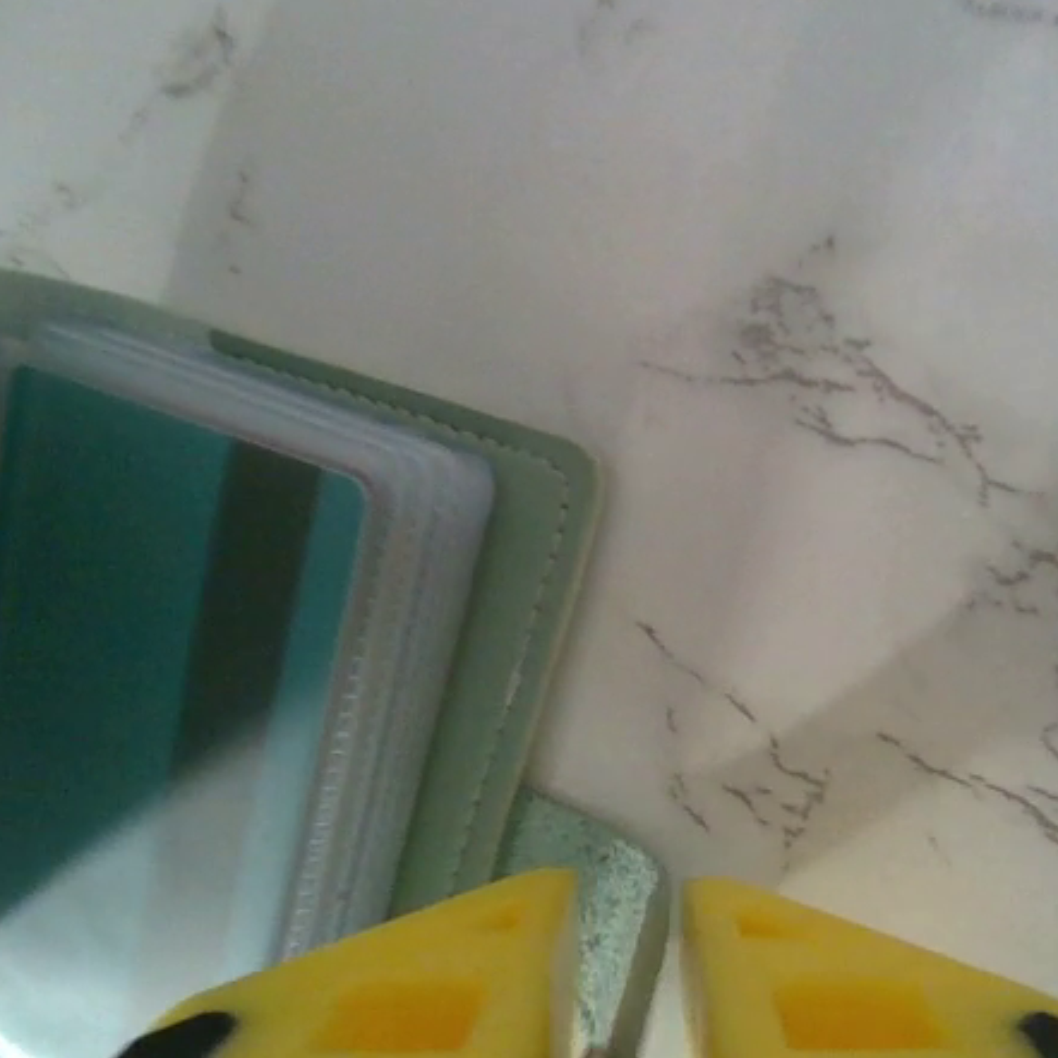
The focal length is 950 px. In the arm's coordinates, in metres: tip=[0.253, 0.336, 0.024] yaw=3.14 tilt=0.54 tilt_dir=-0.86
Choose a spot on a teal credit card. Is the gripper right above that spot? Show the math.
Teal credit card: pixel (171, 562)
Spot straight below the gripper: (671, 880)
Error right in the picture ≈ -0.046 m
Error up in the picture ≈ 0.035 m
Picture right, in the arm's axes = (cos(yaw), sin(yaw)) = (cos(3.14), sin(3.14)) = (-1.000, 0.002)
Picture up, in the arm's axes = (-sin(yaw), cos(yaw)) = (-0.002, -1.000)
Move = error right · picture right + error up · picture up = -0.046 · (-1.000, 0.002) + 0.035 · (-0.002, -1.000) = (0.046, -0.035) m
Target = tip + move = (0.253, 0.336) + (0.046, -0.035) = (0.299, 0.301) m
Distance to move = √(0.046² + (-0.035)²) = 0.058 m
Lined up (within 0.02 m)? 0.058 ≥ 0.02, so no
